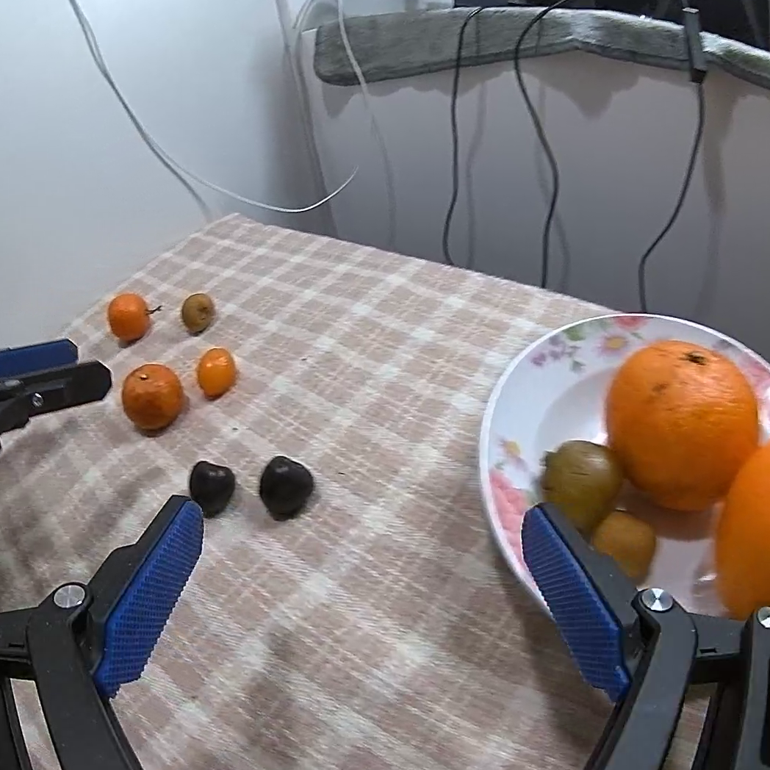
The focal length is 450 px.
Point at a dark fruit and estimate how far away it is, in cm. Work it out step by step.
Pixel: (288, 483)
Edge pixels: (261, 474), (306, 502)
Size in pixels = √((306 - 261)² + (502 - 474)²) = 53 px
Actual size ≈ 2.3 cm
Distance = focal length · actual size / size in pixels = 450 · 2.3 / 53 = 19.5 cm
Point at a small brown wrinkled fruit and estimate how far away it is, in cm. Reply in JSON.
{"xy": [198, 311], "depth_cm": 30.4}
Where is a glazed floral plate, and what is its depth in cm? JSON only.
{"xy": [549, 397], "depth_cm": 19.2}
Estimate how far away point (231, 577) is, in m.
0.175
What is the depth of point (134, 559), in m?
0.078
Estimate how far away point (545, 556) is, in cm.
9.3
